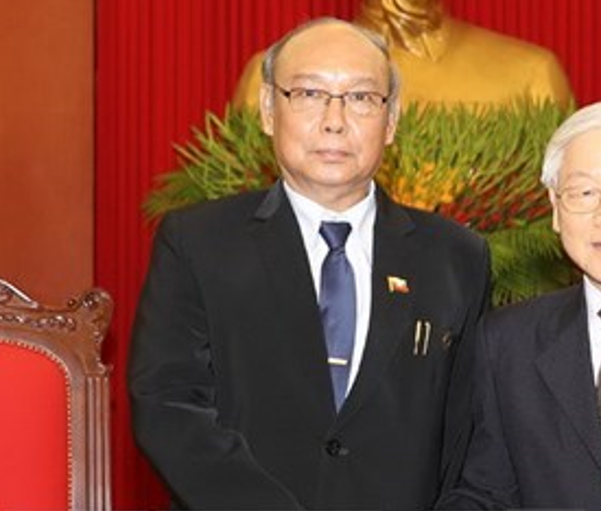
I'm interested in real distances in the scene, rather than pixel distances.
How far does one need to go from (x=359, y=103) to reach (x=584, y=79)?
3.66m

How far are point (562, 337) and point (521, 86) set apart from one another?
334 centimetres

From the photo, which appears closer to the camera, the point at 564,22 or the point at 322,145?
the point at 322,145

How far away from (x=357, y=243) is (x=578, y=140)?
42 cm

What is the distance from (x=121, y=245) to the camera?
238 inches

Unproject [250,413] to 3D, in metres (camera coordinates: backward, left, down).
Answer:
(-2.40, 0.06, 0.18)

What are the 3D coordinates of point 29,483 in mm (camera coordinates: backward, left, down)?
(-3710, 485, 410)

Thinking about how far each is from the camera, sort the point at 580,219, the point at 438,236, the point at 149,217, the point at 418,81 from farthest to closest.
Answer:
the point at 418,81, the point at 149,217, the point at 438,236, the point at 580,219

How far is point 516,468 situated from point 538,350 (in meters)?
0.13

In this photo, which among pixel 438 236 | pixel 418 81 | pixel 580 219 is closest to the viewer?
pixel 580 219

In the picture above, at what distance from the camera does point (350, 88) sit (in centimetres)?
243

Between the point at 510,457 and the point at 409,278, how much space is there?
0.31 metres

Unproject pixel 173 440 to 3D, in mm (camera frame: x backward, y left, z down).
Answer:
(-2357, 145, 211)

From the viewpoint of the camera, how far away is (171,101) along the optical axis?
600cm

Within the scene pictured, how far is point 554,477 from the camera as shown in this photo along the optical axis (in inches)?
85.1

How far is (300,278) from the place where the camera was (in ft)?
8.01

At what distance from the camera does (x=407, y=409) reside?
2.41m

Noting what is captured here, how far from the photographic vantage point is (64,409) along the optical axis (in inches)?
147

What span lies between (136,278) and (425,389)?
3.64 meters

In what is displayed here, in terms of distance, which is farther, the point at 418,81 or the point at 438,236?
the point at 418,81

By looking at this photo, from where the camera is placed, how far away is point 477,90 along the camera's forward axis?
545cm

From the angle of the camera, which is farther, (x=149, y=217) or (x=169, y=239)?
(x=149, y=217)

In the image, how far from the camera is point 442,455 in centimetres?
247
